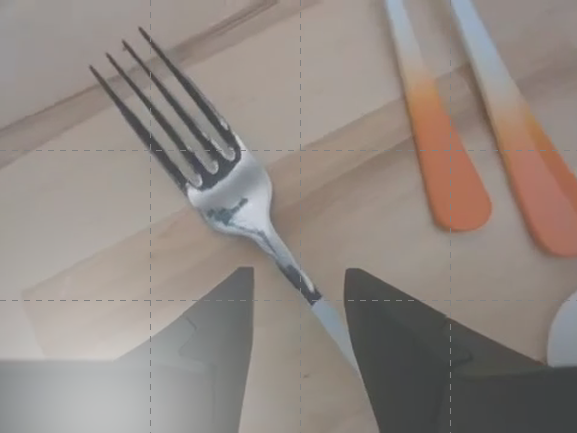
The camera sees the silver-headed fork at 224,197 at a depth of 0.129 m.
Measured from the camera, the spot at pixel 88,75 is 0.133 m away.
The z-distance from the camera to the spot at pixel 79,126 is 0.132 m.
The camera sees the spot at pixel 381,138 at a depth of 0.132 m.
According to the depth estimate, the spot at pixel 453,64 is 0.133 m from the camera.
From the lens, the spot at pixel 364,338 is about 0.089 m away.
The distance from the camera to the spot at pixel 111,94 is 0.133 m.
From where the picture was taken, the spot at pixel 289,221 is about 0.129 m away.
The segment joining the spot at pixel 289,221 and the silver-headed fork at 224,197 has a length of 0.023 m.
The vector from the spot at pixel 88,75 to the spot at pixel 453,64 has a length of 0.126 m.
